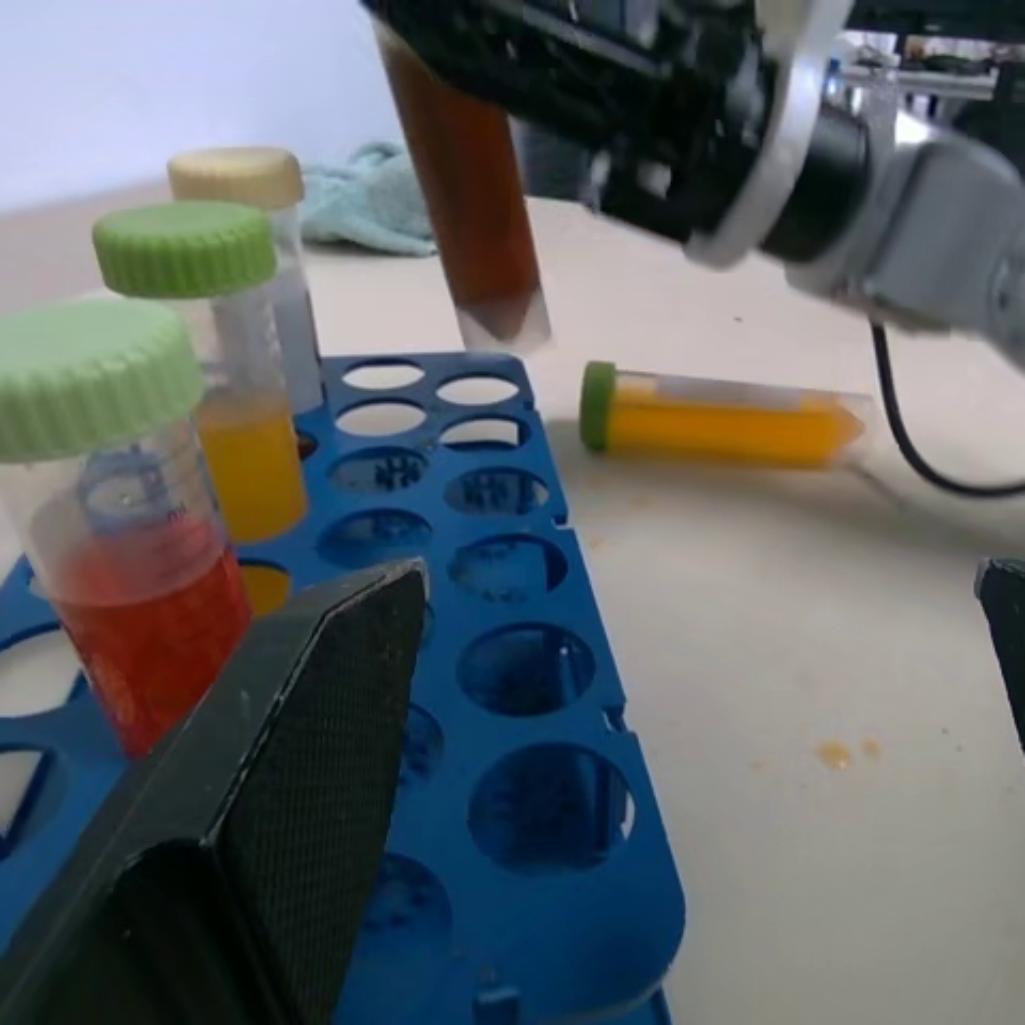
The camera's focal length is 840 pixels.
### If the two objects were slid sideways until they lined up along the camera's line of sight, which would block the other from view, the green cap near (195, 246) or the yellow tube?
the green cap

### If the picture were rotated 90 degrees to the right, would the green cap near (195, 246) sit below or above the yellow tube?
above

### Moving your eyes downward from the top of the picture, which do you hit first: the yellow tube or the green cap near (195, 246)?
the green cap

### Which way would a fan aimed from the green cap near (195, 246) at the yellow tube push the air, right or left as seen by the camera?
right

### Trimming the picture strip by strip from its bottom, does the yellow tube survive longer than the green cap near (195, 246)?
no

